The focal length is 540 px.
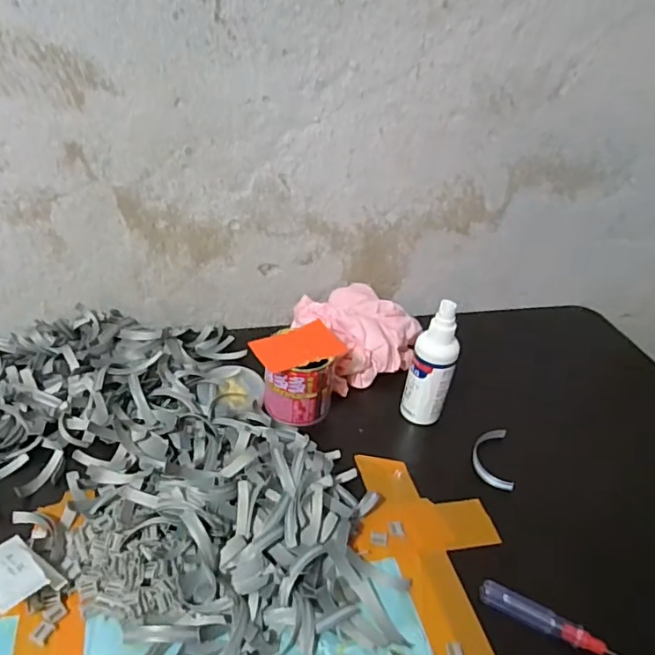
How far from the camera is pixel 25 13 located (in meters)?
0.419

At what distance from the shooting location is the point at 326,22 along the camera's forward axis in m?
0.478

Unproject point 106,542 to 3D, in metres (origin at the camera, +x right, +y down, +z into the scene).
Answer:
(-0.160, 0.156, 0.376)

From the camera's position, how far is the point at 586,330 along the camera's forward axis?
75.1 centimetres

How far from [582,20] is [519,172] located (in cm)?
14.6

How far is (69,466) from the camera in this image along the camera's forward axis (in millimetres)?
445

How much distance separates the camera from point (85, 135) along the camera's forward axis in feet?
1.568

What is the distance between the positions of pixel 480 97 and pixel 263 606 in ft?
1.638

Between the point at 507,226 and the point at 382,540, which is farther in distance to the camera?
the point at 507,226

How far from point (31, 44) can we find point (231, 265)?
0.260m

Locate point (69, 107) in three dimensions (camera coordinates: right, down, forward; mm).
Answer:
(-223, -190, 463)

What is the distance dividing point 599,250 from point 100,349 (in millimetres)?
624

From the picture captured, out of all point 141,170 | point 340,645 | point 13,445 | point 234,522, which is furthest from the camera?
point 141,170

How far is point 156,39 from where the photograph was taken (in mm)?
451

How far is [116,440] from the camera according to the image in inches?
17.85

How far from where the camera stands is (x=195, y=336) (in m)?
0.618

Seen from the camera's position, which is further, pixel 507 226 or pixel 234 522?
pixel 507 226

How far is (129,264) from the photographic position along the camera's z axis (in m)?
0.559

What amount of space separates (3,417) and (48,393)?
0.042 m

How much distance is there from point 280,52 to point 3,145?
0.256 metres

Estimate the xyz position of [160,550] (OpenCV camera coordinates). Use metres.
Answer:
(-0.120, 0.160, 0.375)

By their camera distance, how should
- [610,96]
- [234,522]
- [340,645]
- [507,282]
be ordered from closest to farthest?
1. [340,645]
2. [234,522]
3. [610,96]
4. [507,282]

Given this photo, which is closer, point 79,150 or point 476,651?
point 476,651
